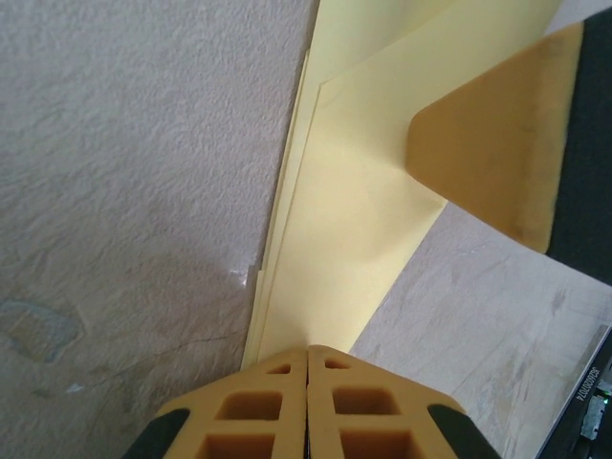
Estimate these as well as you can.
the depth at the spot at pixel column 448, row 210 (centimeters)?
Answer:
Roughly 12.9 centimeters from the viewpoint.
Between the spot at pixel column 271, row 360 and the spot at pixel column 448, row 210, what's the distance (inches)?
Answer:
roughly 3.2 inches
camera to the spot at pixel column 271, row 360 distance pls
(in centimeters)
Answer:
It's 8.3 centimeters away.
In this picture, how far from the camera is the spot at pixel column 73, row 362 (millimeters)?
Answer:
The camera is 61 millimeters from the spot at pixel column 73, row 362.
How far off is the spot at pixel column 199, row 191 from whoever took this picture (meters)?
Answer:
The spot at pixel column 199, row 191 sits about 0.070 meters away.
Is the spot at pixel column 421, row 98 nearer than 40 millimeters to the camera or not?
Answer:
Nope
